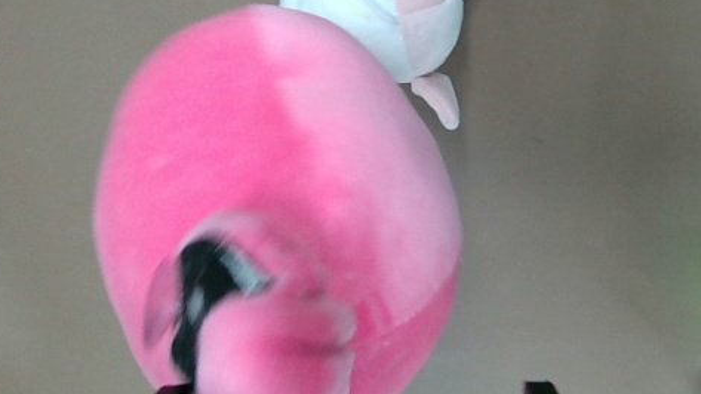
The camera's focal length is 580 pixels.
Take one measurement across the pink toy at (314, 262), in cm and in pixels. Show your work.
Physical size ≈ 12.7 cm
Opposite edges: (128, 338), (455, 205)
Size in pixels = sqrt((455 - 128)^2 + (338 - 205)^2) = 353 px
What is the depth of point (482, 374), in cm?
71.8
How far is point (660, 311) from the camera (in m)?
0.681
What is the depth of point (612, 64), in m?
0.523
